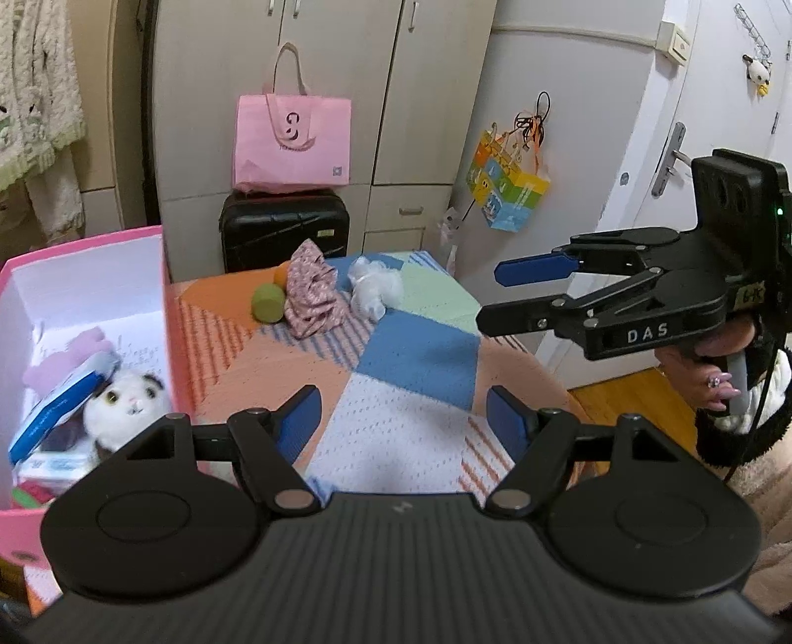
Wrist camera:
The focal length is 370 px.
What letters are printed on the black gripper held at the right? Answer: The letters "DAS" are printed on it in a light colour.
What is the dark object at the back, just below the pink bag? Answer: A black suitcase
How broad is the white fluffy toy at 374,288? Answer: 2.7 inches
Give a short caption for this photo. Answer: Two grippers over a cloth-covered surface in a room
